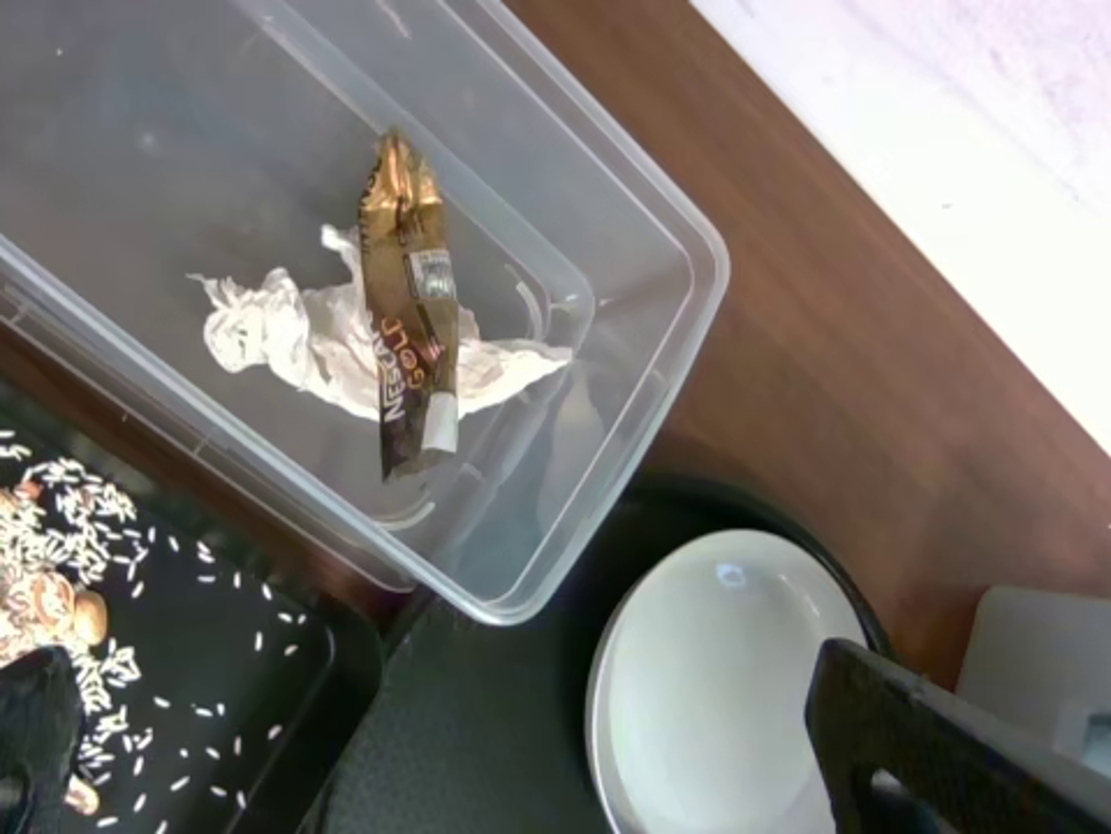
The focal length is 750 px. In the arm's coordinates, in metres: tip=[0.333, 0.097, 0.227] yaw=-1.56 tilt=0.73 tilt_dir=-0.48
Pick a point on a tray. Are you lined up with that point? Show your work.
Tray: at (255, 652)
Spot straight below the gripper: (226, 590)
Error right in the picture ≈ 0.014 m
Error up in the picture ≈ -0.025 m
Picture right, in the arm's axes = (cos(yaw), sin(yaw)) = (cos(-1.56), sin(-1.56)) = (0.011, -1.000)
Picture up, in the arm's axes = (-sin(yaw), cos(yaw)) = (1.000, 0.011)
Move = error right * picture right + error up * picture up = 0.014 * (0.011, -1.000) + (-0.025) * (1.000, 0.011) = (-0.025, -0.014) m
New position = tip + move = (0.333, 0.097) + (-0.025, -0.014) = (0.308, 0.083) m
Length of the move = sqrt((-0.025)^2 + (-0.014)^2) = 0.029 m
Lined up (within 0.02 m)? 0.029 >= 0.02, so no
